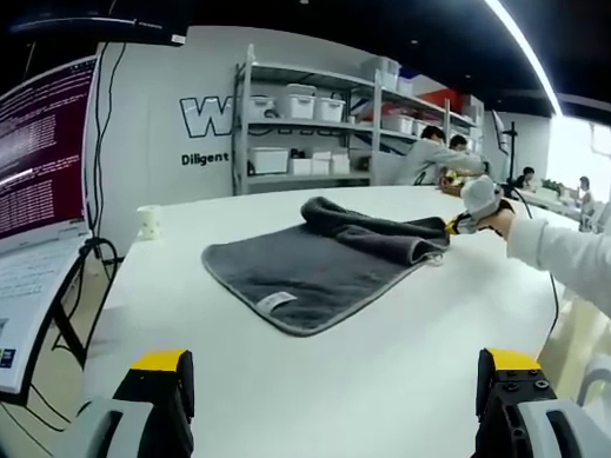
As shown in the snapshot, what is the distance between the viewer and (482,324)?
0.264 metres

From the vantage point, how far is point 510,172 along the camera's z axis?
5.755 ft

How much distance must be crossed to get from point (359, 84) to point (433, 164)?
144.4cm

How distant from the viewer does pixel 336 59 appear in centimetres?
280.8

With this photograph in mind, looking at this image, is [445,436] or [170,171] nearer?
[445,436]

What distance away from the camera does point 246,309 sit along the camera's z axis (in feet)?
1.078

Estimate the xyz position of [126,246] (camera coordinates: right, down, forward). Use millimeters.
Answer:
(-2019, 159, 2263)

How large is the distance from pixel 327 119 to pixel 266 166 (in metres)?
0.790

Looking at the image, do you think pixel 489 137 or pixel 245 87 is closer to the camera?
pixel 245 87

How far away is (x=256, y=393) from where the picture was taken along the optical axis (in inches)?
7.64

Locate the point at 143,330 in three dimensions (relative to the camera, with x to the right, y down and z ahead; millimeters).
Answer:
(-224, 130, 264)

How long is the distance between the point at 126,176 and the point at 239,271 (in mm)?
2506

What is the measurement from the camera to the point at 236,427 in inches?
6.12

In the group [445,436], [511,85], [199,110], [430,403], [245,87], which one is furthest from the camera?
[511,85]

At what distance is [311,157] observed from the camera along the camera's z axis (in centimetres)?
277.4

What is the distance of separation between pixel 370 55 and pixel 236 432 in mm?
4114

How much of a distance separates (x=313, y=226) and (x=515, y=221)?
1.530 ft

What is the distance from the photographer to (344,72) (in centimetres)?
291.7

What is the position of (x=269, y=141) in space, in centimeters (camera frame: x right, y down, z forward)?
(-44.1, -102.0, 278.8)

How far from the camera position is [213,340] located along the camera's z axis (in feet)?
0.863

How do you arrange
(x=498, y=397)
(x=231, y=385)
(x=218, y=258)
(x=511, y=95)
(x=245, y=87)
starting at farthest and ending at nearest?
(x=511, y=95)
(x=245, y=87)
(x=218, y=258)
(x=231, y=385)
(x=498, y=397)

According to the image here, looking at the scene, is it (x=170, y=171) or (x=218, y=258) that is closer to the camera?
(x=218, y=258)

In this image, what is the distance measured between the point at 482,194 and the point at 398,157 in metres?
1.749
